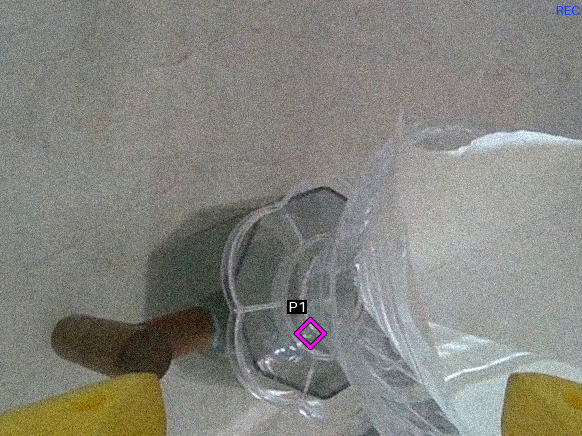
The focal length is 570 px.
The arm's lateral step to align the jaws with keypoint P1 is 0.007 m to the left.
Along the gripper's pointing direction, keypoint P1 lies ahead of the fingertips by 0.098 m.
